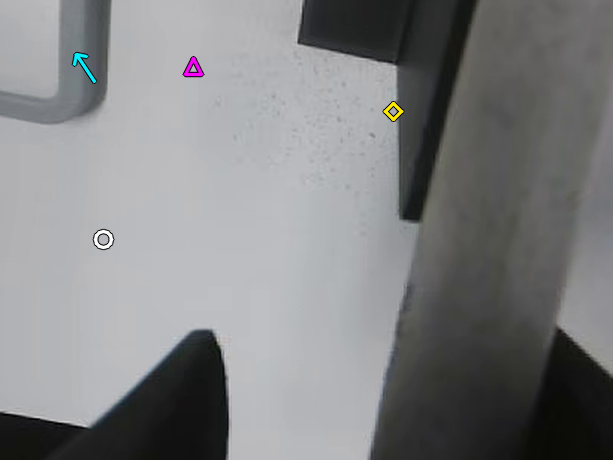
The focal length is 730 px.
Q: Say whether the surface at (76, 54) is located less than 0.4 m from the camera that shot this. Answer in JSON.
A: {"result": true}
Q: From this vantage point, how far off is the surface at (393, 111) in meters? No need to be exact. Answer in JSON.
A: {"result_m": 0.23}
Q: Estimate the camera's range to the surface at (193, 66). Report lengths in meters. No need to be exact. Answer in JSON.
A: {"result_m": 0.23}
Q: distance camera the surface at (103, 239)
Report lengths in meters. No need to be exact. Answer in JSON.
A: {"result_m": 0.26}
